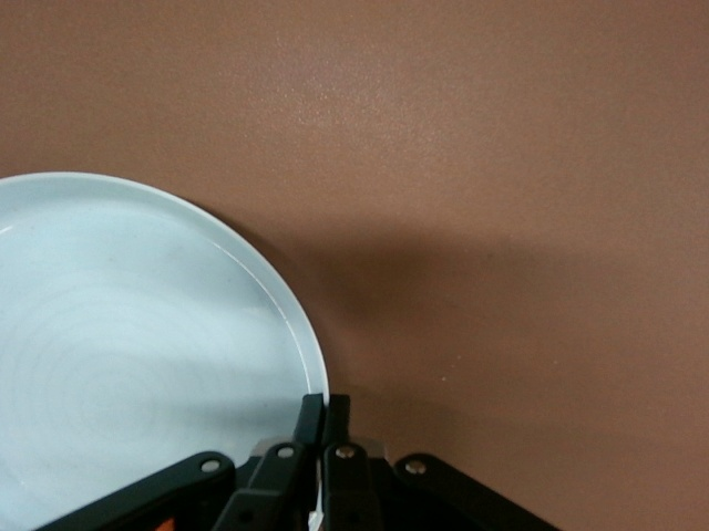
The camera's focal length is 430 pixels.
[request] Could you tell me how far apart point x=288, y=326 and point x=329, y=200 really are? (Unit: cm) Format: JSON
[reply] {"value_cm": 4.9}
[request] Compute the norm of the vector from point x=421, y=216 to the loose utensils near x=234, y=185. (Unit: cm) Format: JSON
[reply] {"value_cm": null}
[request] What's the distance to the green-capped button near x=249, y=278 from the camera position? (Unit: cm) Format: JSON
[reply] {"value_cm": null}
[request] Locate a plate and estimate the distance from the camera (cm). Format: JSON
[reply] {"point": [133, 353], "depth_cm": 16.2}
